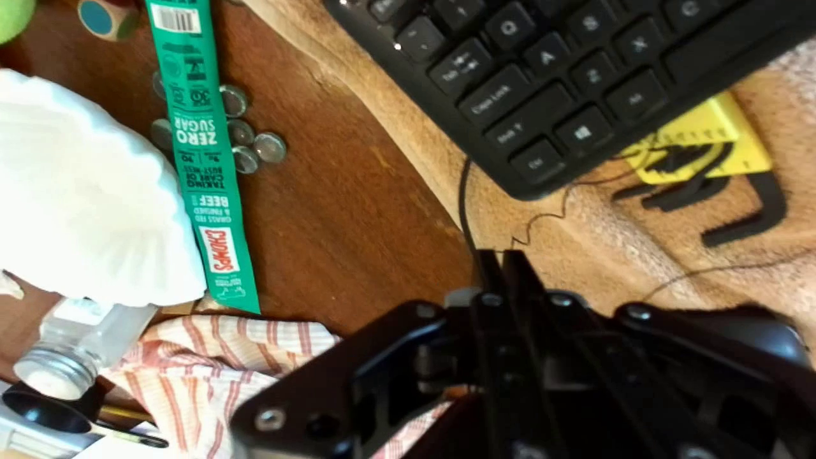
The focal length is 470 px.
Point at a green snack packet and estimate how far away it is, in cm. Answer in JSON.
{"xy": [197, 146], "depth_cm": 26.7}
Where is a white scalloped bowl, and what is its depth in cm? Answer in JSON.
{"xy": [89, 190], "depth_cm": 31.8}
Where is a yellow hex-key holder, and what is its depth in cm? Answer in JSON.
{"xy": [720, 137], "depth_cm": 21.2}
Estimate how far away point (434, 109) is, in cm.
20.3
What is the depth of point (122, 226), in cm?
33.0
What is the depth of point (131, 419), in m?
0.538
